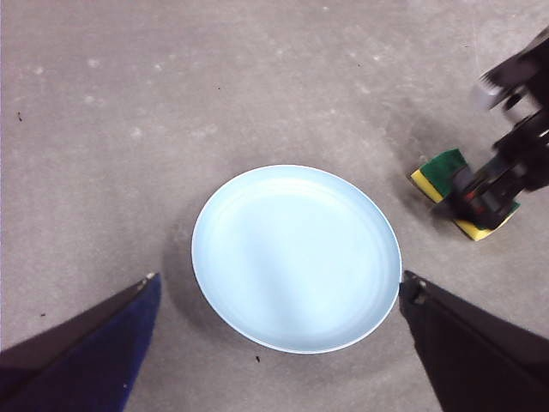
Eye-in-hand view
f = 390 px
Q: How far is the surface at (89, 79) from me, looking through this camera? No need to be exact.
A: 50cm
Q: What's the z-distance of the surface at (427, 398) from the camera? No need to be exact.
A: 33cm
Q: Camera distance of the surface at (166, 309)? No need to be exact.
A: 34cm
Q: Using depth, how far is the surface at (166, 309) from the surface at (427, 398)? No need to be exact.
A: 24cm
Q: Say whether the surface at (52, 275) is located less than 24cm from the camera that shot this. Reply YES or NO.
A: NO
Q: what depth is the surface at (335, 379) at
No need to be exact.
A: 33cm
